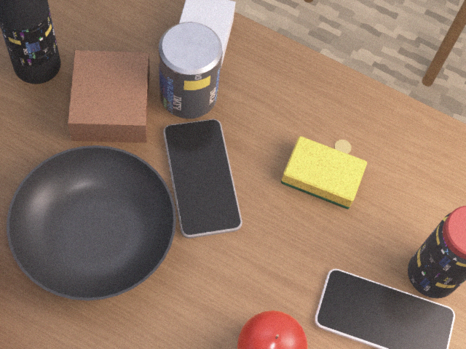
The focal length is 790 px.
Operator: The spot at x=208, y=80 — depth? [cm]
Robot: 93 cm
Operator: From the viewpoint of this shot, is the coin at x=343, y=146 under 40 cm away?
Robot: no
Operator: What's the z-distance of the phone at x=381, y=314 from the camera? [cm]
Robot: 90 cm
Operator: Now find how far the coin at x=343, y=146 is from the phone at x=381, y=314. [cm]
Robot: 22 cm
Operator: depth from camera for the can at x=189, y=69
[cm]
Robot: 91 cm
